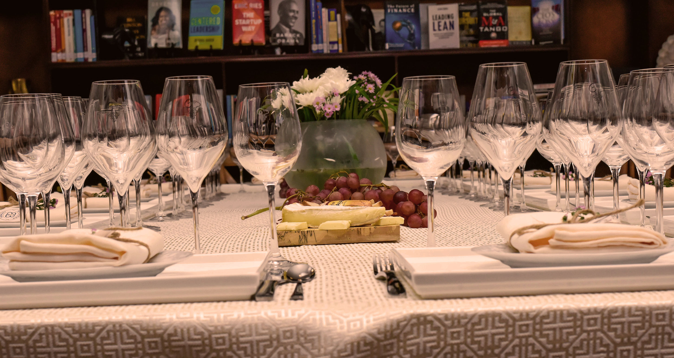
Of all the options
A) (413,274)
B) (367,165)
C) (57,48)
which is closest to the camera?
(413,274)

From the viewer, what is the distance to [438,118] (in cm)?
68

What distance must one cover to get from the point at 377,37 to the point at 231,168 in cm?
122

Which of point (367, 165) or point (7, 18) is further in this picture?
point (7, 18)

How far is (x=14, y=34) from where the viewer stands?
3389 millimetres

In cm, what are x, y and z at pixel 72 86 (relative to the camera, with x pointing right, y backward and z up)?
(-165, -338, 58)

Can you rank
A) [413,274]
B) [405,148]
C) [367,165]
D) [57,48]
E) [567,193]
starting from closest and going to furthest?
[413,274] < [405,148] < [567,193] < [367,165] < [57,48]

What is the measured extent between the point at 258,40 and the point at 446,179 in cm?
180

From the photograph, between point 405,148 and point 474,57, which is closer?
point 405,148

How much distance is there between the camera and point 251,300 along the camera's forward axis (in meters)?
0.51

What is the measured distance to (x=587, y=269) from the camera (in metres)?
0.49

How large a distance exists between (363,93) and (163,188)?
2.25ft

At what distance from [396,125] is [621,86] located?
0.41 meters

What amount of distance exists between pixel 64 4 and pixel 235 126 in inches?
124

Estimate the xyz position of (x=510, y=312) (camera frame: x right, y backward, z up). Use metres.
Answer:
(0.15, -0.46, -0.11)

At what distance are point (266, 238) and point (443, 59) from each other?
2.87 m

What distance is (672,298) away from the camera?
1.57 feet

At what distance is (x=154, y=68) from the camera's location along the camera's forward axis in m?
3.42

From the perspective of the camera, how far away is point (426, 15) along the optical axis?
127 inches

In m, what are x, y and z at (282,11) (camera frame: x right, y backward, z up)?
(-0.31, -3.08, 0.96)

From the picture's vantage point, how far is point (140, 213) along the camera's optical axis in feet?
3.74

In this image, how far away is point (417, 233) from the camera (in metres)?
0.90

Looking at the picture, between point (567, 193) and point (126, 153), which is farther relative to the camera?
point (567, 193)
